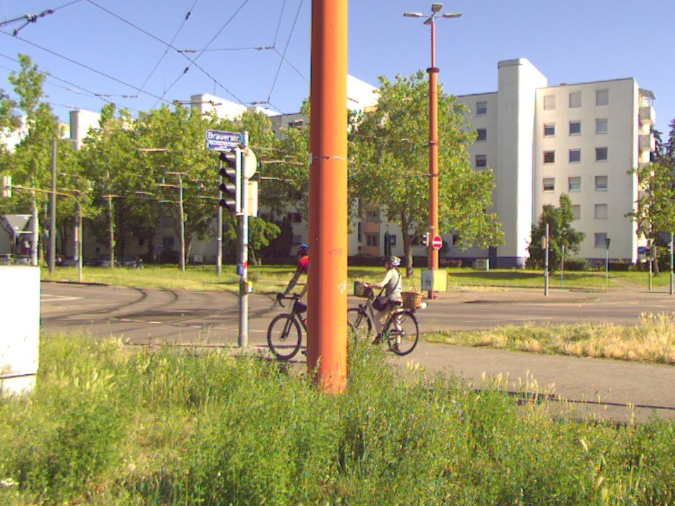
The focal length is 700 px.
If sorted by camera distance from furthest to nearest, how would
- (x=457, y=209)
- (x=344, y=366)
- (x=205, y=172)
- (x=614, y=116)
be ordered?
(x=614, y=116)
(x=205, y=172)
(x=457, y=209)
(x=344, y=366)

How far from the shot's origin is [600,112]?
69.6m

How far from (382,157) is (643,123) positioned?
41.8 meters

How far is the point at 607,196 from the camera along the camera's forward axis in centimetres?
6915

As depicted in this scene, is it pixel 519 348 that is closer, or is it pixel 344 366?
pixel 344 366

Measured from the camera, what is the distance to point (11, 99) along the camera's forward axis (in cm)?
4533

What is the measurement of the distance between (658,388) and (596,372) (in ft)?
4.19

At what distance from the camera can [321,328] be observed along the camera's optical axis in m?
7.58

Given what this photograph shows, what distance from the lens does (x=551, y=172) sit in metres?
72.0

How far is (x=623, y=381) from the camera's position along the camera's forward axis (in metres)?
8.58

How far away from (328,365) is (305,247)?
125cm

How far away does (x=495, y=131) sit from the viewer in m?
71.1

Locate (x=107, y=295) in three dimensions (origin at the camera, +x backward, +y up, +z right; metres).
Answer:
(-29.20, -1.68, -9.40)

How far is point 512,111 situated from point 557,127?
553 centimetres

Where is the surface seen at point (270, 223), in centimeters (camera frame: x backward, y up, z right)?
(-7685, 310, -725)

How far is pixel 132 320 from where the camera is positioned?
1811 centimetres

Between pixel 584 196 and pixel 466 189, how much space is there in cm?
2051

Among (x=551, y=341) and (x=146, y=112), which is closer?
(x=551, y=341)

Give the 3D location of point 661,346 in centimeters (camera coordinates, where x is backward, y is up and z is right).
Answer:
(-1135, -147, 534)

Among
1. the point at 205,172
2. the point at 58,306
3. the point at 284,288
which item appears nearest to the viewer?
the point at 284,288

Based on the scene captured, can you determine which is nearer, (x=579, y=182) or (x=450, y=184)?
(x=450, y=184)

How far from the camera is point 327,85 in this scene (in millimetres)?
7615

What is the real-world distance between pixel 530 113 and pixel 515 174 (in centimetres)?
771
